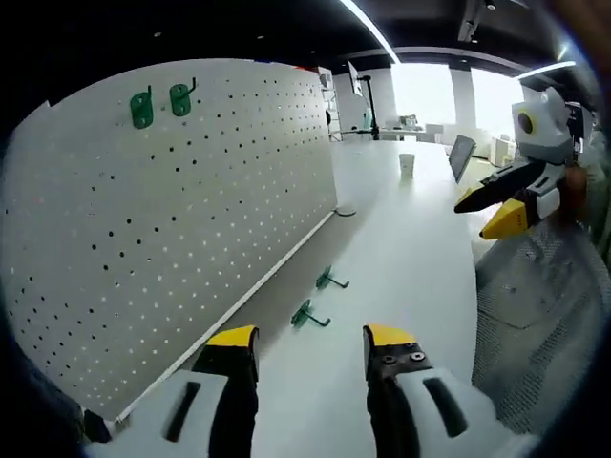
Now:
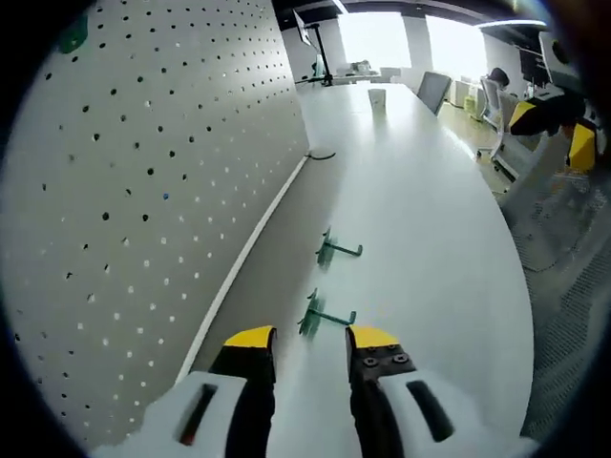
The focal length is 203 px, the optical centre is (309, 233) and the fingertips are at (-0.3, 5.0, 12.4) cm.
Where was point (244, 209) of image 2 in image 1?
[269, 248]
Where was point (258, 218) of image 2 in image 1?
[276, 260]
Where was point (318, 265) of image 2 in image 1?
[316, 288]
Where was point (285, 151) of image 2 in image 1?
[316, 206]
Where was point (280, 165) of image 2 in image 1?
[309, 217]
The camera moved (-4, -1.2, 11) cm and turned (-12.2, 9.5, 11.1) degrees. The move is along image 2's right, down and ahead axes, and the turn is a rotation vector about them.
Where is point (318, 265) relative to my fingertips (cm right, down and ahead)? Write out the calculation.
Same point in image 1: (316, 288)
Lens distortion: small
Without the rotation = (316, 288) rotated by (12.2, -9.5, -11.1) degrees = (289, 245)
Disparity in x = 289 - 318 = -29 px
Pixels from centre = 289 - 309 = -20 px
Depth = (focal length × move right - pixels from centre × move ahead) / disparity = (203 × (-4) - (-20) × 11) / (-29) = (-812 - (-220)) / (-29) = -592 / (-29) = 20.4 cm
Right of the camera = (x - centre x) × depth / focal length = (318 - 309) × 20.4 / 203 = 0.9 cm
Down from the camera = (y - centre y) × depth / focal length = (265 - 233) × 20.4 / 203 = 3.2 cm
From the fingertips = (right, down, depth) - fingertips = (0.9, 3.2, 20.4) - (-0.3, 5.0, 12.4) = (1.2, -1.8, 8.0) cm
Between the fingers? no
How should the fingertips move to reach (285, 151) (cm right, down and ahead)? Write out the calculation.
Same point in image 1: (316, 206)
Lens distortion: small
Without the rotation = (316, 206) rotated by (12.2, -9.5, -11.1) degrees = (272, 162)
Disparity in x = 272 - 285 = -13 px
Pixels from centre = 272 - 309 = -37 px
Depth = (focal length × move right - pixels from centre × move ahead) / disparity = (203 × (-4) - (-37) × 11) / (-13) = (-812 - (-407)) / (-13) = -405 / (-13) = 31.2 cm
Right of the camera ≈ -3.8 cm
Down from the camera ≈ -13.5 cm
From the fingertips = (right, down, depth) - fingertips = (-3.8, -13.5, 31.2) - (-0.3, 5.0, 12.4) = (-3.5, -18.5, 18.8) cm
Between the fingers? no
